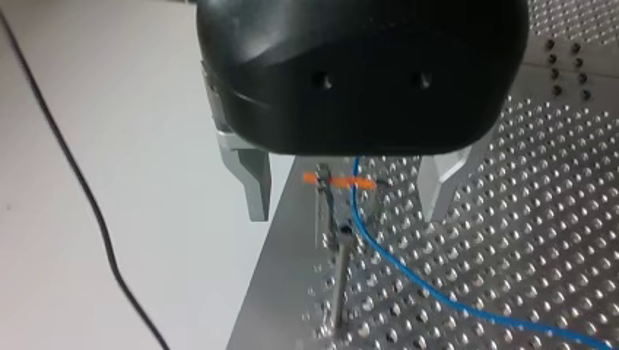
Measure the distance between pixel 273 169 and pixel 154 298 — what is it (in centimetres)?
15.6

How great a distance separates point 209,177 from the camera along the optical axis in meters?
0.42

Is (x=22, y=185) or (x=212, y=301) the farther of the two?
(x=22, y=185)

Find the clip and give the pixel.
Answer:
(323, 178)

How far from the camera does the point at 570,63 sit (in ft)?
1.72

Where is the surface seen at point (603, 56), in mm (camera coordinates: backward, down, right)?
(-535, -160, 349)

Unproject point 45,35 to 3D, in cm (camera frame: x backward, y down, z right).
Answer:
(-57.7, -19.9, -34.9)

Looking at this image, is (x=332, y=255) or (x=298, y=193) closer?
(x=332, y=255)

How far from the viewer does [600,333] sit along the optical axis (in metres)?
0.32

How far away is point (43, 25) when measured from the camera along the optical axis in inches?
23.27

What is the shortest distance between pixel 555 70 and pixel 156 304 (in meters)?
0.49

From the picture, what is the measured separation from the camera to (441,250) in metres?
0.36

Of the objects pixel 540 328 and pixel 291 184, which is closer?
pixel 540 328

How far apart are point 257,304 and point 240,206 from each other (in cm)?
10.0

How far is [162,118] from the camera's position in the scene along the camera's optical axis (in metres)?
0.47

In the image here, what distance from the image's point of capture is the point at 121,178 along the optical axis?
42.2 cm

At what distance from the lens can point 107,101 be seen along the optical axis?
49.2 centimetres

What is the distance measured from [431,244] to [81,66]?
18.01 inches
